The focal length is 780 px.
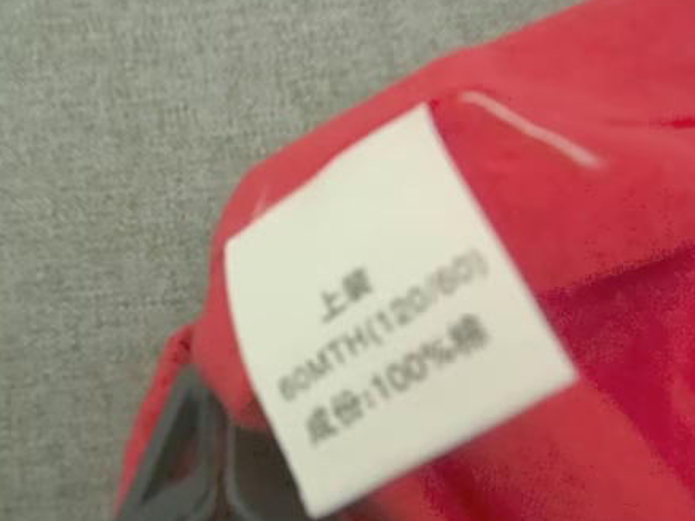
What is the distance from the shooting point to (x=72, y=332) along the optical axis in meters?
0.097

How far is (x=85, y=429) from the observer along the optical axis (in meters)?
0.092

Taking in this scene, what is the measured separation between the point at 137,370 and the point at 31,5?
0.211ft

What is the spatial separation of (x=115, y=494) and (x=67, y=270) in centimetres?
3.1

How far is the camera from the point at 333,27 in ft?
0.404

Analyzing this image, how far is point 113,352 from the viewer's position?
0.096 metres

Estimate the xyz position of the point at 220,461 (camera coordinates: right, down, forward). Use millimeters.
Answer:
(-14, 22, 82)

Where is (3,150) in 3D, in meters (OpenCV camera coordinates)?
(-0.050, -0.016, 0.107)

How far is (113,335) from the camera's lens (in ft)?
0.320

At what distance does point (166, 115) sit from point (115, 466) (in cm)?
5.1

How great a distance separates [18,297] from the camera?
0.322ft

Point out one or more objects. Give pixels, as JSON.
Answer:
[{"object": "label", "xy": [391, 309]}]

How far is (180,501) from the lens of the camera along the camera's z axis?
0.075m

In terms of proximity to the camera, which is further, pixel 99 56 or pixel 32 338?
pixel 99 56

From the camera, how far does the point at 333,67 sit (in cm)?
11.9
